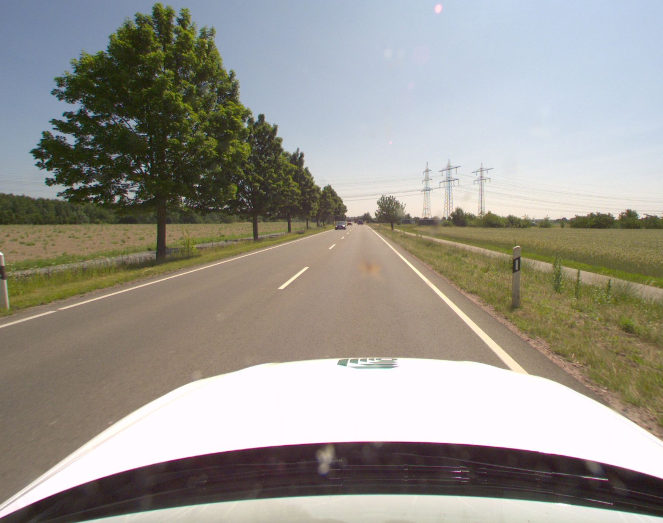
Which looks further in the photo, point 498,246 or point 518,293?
point 498,246

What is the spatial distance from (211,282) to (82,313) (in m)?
3.34

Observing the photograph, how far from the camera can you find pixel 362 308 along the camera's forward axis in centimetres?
666

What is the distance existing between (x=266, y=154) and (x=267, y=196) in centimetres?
392

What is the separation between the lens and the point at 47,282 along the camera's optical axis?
1037cm

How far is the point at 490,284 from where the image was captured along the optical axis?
8.51 metres

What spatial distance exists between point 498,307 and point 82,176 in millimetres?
15275

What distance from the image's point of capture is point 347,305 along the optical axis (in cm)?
675

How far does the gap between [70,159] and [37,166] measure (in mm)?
1818

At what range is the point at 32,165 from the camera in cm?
1487

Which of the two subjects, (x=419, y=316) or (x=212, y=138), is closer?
(x=419, y=316)

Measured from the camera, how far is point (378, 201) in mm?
69692

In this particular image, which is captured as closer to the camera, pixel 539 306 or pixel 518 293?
pixel 539 306

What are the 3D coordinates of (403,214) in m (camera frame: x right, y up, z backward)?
(13.84, 8.80, -67.79)

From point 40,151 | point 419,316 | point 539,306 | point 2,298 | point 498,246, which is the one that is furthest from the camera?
point 498,246

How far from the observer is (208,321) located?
237 inches

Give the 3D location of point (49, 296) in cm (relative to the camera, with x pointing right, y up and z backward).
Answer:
(-583, -67, -836)

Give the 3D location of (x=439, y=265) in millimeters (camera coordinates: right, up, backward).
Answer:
(3629, -137, -12098)

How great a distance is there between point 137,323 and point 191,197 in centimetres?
1141

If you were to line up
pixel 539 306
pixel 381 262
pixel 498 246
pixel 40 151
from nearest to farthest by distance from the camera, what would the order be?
pixel 539 306, pixel 381 262, pixel 40 151, pixel 498 246

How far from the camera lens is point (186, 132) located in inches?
571

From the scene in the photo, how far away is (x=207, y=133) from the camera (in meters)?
16.5

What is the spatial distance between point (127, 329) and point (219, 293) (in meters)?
2.58
